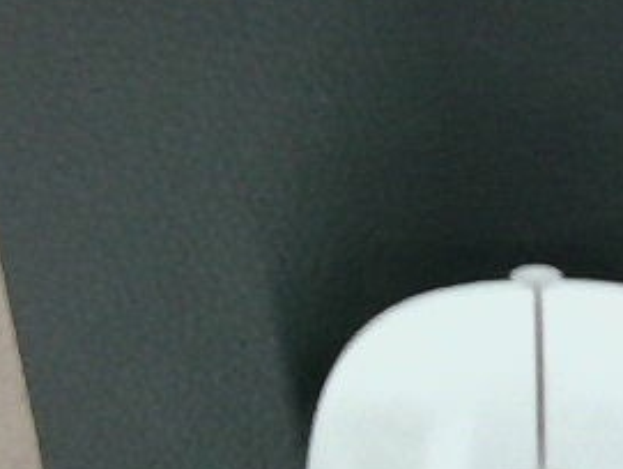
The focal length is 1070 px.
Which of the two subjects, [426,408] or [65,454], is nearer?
[426,408]

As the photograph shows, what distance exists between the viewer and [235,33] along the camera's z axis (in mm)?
161

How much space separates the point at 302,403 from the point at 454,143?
5.1 cm

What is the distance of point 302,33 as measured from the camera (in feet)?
0.522

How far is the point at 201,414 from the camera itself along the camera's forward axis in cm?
18.2

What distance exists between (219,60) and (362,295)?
4.2 centimetres

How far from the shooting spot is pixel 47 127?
0.168 m

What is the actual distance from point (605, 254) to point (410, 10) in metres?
0.048

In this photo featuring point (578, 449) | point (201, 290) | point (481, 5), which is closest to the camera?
point (578, 449)

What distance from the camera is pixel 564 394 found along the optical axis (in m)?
0.131

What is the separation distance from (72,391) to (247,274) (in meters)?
0.035

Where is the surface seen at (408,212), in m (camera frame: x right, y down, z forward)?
(0.015, -0.003, 0.165)

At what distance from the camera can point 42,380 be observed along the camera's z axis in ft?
0.593

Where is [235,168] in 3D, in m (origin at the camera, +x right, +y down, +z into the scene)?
(-0.011, -0.010, 0.167)

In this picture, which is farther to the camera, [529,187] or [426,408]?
[529,187]

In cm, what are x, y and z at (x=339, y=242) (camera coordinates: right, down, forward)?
(0.4, 0.1, 16.9)

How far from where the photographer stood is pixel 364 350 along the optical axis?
0.137 meters

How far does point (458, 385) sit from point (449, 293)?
0.012 meters

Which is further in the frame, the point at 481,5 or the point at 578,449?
the point at 481,5

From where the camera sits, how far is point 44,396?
0.182 meters

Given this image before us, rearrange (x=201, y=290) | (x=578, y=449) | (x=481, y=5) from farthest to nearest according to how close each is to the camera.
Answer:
(x=201, y=290) > (x=481, y=5) > (x=578, y=449)

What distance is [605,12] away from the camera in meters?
0.151

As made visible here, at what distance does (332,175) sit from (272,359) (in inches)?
1.30
